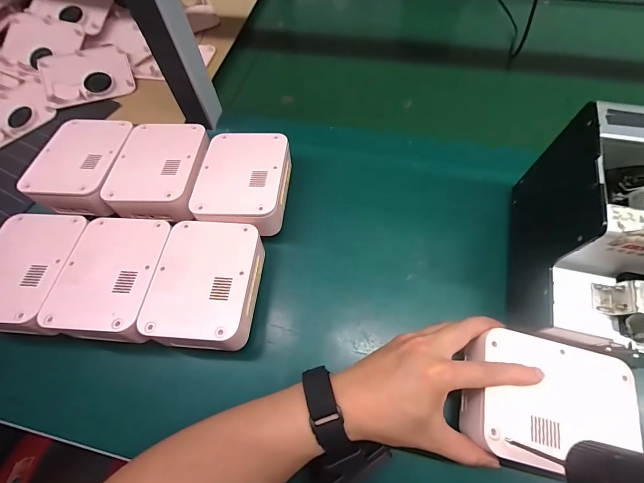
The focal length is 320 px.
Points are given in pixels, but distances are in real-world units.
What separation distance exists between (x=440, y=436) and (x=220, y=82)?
21.83 inches

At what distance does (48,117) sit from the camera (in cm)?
47.5

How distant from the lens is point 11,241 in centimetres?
37.5

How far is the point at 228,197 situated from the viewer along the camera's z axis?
0.35 meters

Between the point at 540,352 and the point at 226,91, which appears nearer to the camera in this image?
the point at 540,352

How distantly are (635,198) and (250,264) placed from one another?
350 millimetres

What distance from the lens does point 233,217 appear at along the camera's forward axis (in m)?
0.35

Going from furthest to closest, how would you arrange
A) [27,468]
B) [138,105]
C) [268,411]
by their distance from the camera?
[27,468], [138,105], [268,411]

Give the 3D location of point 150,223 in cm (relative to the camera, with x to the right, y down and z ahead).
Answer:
(-19.0, -2.0, 35.4)

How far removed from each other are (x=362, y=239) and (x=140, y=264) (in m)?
0.29

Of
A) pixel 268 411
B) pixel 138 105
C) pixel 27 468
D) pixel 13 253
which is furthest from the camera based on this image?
pixel 27 468

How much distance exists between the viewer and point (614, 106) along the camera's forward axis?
0.26 m

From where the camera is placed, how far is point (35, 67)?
493 mm

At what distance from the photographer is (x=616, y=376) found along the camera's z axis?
270 millimetres

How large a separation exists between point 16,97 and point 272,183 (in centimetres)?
46.4

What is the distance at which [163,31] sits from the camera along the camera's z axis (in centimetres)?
34.7

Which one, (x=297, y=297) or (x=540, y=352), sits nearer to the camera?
(x=540, y=352)

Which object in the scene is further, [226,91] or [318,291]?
[226,91]

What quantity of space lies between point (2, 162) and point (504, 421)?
2.364ft

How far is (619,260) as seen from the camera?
0.876 ft

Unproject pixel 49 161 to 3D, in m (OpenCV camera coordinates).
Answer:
(-0.334, -0.097, 0.392)

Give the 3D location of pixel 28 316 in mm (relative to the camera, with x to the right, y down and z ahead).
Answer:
(-279, 71, 305)

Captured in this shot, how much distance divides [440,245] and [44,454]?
80.1cm
